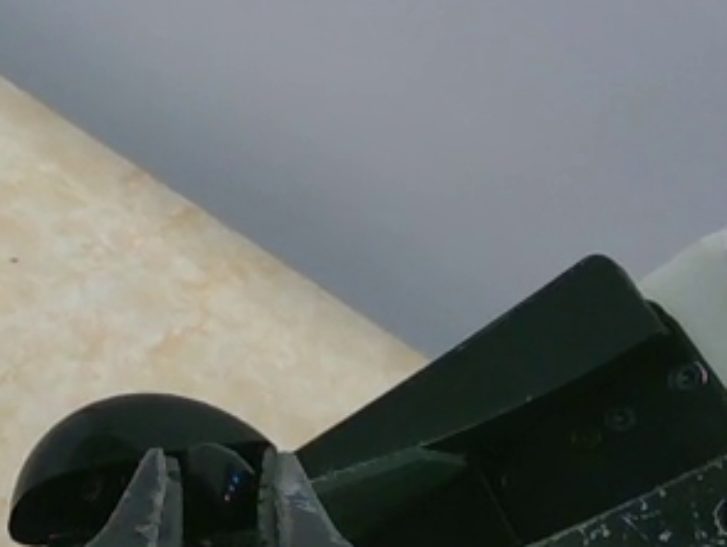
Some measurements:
Pixel 25,33 closer than 50cm to the lens?
=> no
Which is farther from the spot the photo was taken from, pixel 347,308 or pixel 552,340?
=> pixel 347,308
Depth estimate for pixel 584,374, please.
=> 19.7cm
Which is nearer to us in this shot, pixel 698,530 or pixel 344,23?
=> pixel 698,530
Calculate the distance from pixel 228,223 to pixel 584,374.
=> 58.8cm
